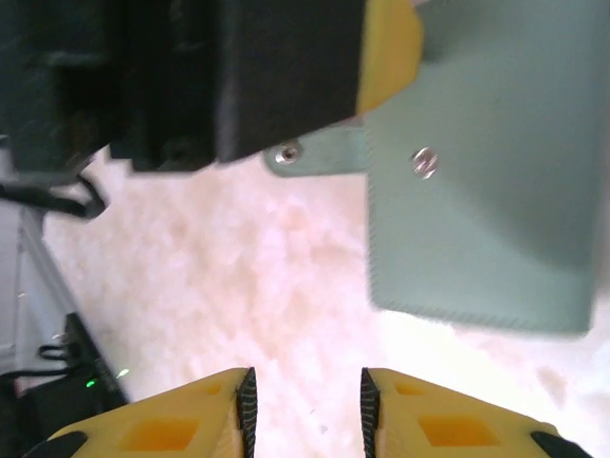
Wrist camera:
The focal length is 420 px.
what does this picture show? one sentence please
a pale green case with a snap strap is next to some dark robot hardware above a mottled pinkish-white surface, with yellow and black gripper fingers along the bottom edge.
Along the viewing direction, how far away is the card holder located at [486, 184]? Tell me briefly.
I'd estimate 5.0 in.
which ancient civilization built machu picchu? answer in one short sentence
machu picchu was built by the inca.
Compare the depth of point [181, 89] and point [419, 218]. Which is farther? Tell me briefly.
Point [419, 218] is further.
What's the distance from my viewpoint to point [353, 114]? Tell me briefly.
Close to 4.0 in.
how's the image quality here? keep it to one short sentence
it's a bit soft and blurry, with bright, washed-out areas on the surface.
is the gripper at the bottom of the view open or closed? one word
open
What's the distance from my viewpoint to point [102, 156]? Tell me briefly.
Looks like 14.8 in.
